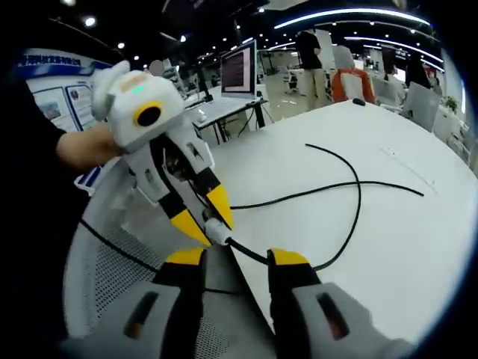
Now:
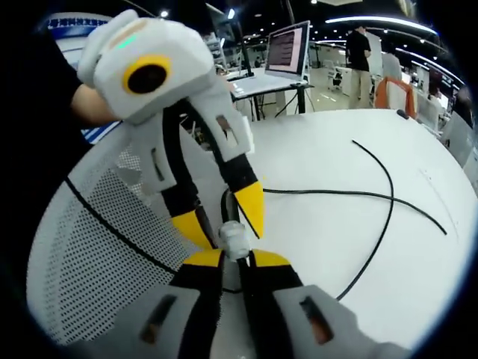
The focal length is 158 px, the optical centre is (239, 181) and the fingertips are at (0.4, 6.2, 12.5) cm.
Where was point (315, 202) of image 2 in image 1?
[289, 205]
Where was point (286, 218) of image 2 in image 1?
[266, 225]
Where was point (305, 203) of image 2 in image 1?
[280, 208]
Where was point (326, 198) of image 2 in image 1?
[297, 200]
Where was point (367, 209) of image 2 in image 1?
[335, 199]
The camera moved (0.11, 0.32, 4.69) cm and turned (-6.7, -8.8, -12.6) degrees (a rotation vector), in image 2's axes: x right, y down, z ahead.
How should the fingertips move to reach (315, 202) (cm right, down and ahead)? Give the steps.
In image 1: (289, 205)
Lens distortion: small
With the camera's turn undone = (289, 205) rotated by (6.7, 8.8, 12.6) degrees = (311, 201)
Shift in x = 311 - 315 = -4 px, too small to triangulate
Depth ~ 27.5 cm
Right of the camera ~ 14.5 cm
Down from the camera ~ 4.0 cm
Offset = (right, down, depth) - fingertips = (14.5, 4.0, 27.5) - (0.4, 6.2, 12.5) = (14.1, -2.2, 15.0) cm
Between the fingers? no
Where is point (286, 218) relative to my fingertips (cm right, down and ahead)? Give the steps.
In image 1: (266, 225)
Lens distortion: small
With the camera's turn undone = (266, 225) rotated by (6.7, 8.8, 12.6) degrees = (282, 214)
Shift in x = 282 - 286 = -4 px, too small to triangulate
Depth ~ 26.6 cm
Right of the camera ~ 8.3 cm
Down from the camera ~ 6.5 cm
Offset = (right, down, depth) - fingertips = (8.3, 6.5, 26.6) - (0.4, 6.2, 12.5) = (7.9, 0.3, 14.1) cm
Between the fingers? no
